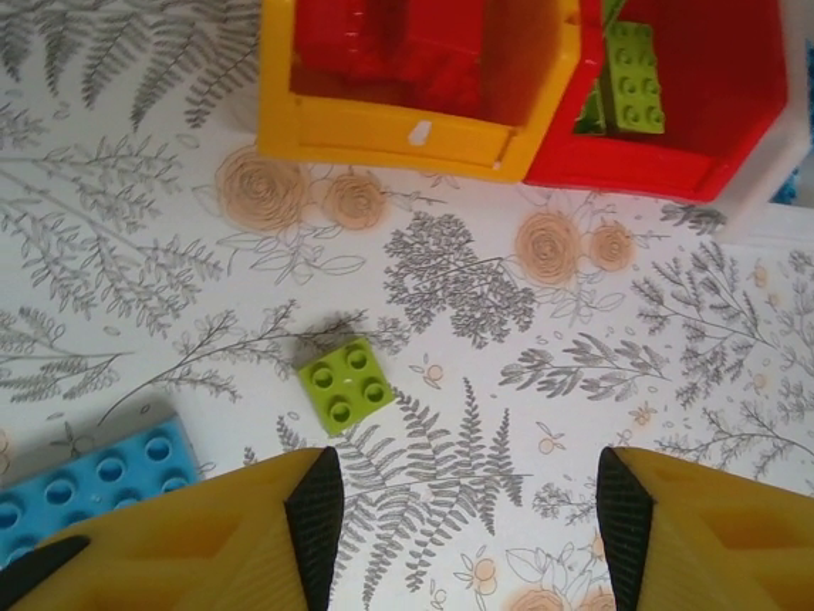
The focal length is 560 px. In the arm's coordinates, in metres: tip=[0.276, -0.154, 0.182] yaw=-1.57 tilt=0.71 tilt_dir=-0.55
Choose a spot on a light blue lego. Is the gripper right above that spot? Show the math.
Light blue lego: at (94, 476)
Spot straight below the gripper: (321, 400)
Gap right in the picture: about -0.079 m
Gap up in the picture: about -0.023 m
Picture right, in the arm's axes = (cos(yaw), sin(yaw)) = (cos(-1.57), sin(-1.57)) = (0.001, -1.000)
Picture up, in the arm's axes = (-sin(yaw), cos(yaw)) = (1.000, 0.001)
Move = gap right * picture right + gap up * picture up = -0.079 * (0.001, -1.000) + (-0.023) * (1.000, 0.001) = (-0.023, 0.079) m
Goal = tip + move = (0.276, -0.154) + (-0.023, 0.079) = (0.253, -0.075) m
Distance to move = sqrt((-0.023)^2 + 0.079^2) = 0.082 m
Lined up (within 0.02 m)? 0.082 >= 0.02, so no
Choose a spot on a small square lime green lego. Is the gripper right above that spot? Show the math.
Small square lime green lego: at (345, 384)
Spot straight below the gripper: (321, 400)
Gap right in the picture: about 0.010 m
Gap up in the picture: about 0.006 m
Picture right, in the arm's axes = (cos(yaw), sin(yaw)) = (cos(-1.57), sin(-1.57)) = (0.001, -1.000)
Picture up, in the arm's axes = (-sin(yaw), cos(yaw)) = (1.000, 0.001)
Move = gap right * picture right + gap up * picture up = 0.010 * (0.001, -1.000) + 0.006 * (1.000, 0.001) = (0.006, -0.010) m
Goal = tip + move = (0.276, -0.154) + (0.006, -0.010) = (0.282, -0.164) m
Distance to move = sqrt(0.006^2 + (-0.010)^2) = 0.012 m
Lined up (within 0.02 m)? 0.012 < 0.02, so yes
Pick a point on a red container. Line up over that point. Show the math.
Red container: at (682, 174)
Spot straight below the gripper: (321, 400)
Gap right in the picture: about 0.182 m
Gap up in the picture: about 0.110 m
Picture right, in the arm's axes = (cos(yaw), sin(yaw)) = (cos(-1.57), sin(-1.57)) = (0.001, -1.000)
Picture up, in the arm's axes = (-sin(yaw), cos(yaw)) = (1.000, 0.001)
Move = gap right * picture right + gap up * picture up = 0.182 * (0.001, -1.000) + 0.110 * (1.000, 0.001) = (0.110, -0.182) m
Goal = tip + move = (0.276, -0.154) + (0.110, -0.182) = (0.386, -0.336) m
Distance to move = sqrt(0.110^2 + (-0.182)^2) = 0.213 m
Lined up before moving (within 0.02 m)? 0.213 >= 0.02, so no
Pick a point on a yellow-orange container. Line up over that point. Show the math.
Yellow-orange container: at (412, 147)
Spot straight below the gripper: (321, 400)
Gap right in the picture: about 0.034 m
Gap up in the picture: about 0.107 m
Picture right, in the arm's axes = (cos(yaw), sin(yaw)) = (cos(-1.57), sin(-1.57)) = (0.001, -1.000)
Picture up, in the arm's axes = (-sin(yaw), cos(yaw)) = (1.000, 0.001)
Move = gap right * picture right + gap up * picture up = 0.034 * (0.001, -1.000) + 0.107 * (1.000, 0.001) = (0.107, -0.034) m
Goal = tip + move = (0.276, -0.154) + (0.107, -0.034) = (0.383, -0.188) m
Distance to move = sqrt(0.107^2 + (-0.034)^2) = 0.112 m
Lined up before moving (within 0.02 m)? 0.112 >= 0.02, so no
